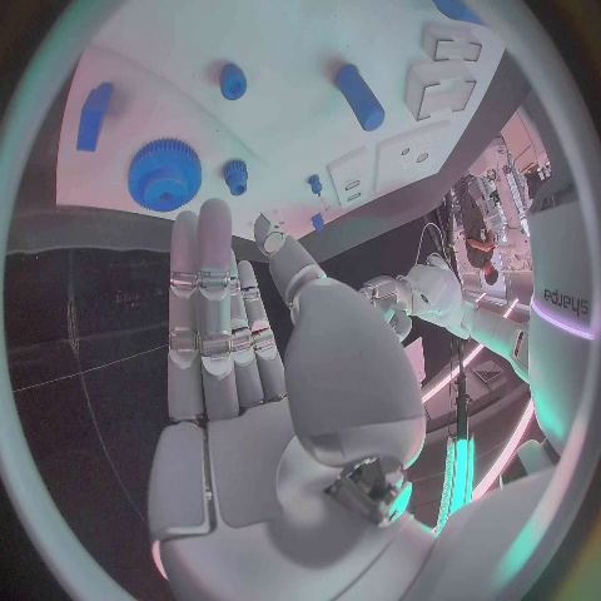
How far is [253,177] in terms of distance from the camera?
0.159 m

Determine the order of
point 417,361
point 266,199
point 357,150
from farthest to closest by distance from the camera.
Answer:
point 417,361
point 266,199
point 357,150

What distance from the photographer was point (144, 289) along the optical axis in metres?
0.478

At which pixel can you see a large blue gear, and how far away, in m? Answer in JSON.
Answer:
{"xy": [163, 173], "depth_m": 0.088}

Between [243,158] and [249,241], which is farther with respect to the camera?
[249,241]

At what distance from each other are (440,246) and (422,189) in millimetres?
469

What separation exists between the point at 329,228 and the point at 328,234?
0.036 meters

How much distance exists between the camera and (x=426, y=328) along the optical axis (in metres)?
1.037

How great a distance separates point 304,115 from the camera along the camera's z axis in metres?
0.104

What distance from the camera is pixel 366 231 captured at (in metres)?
0.520

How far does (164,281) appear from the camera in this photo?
0.572m

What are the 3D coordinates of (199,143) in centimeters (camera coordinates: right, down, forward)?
(-7.4, -9.8, 9.7)

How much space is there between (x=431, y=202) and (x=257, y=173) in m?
0.564

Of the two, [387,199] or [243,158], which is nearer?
[243,158]

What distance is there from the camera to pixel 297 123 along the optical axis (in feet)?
0.361

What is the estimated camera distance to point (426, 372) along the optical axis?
41.67 inches

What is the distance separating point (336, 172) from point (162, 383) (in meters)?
0.736

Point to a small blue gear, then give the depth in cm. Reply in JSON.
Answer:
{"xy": [236, 175], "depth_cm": 12.9}

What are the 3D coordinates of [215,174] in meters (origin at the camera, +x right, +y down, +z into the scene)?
(-0.075, -0.096, 0.134)
